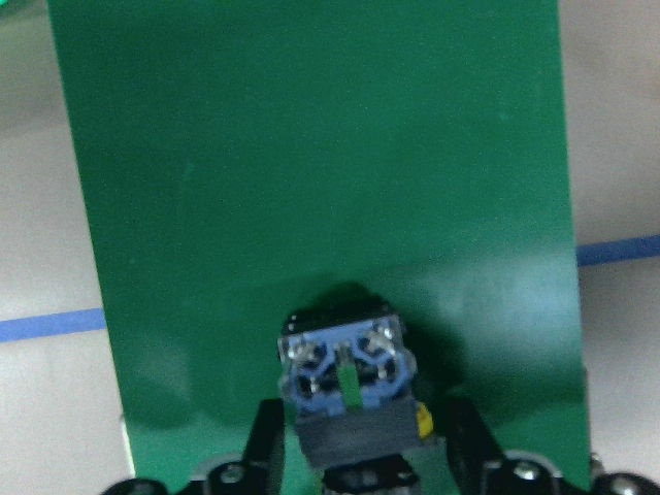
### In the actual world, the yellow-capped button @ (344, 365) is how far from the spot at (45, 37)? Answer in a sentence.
The spot at (45, 37) lies at a distance from the yellow-capped button @ (344, 365) of about 19.5 cm.

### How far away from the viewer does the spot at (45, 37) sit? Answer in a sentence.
The z-distance from the camera to the spot at (45, 37) is 20.7 cm.

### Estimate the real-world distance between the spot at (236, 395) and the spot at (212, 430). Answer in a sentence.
In the real scene, the spot at (236, 395) and the spot at (212, 430) are separated by 1.4 cm, point to point.

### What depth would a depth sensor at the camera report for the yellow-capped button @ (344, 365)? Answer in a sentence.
The camera is separated from the yellow-capped button @ (344, 365) by 13.0 cm.

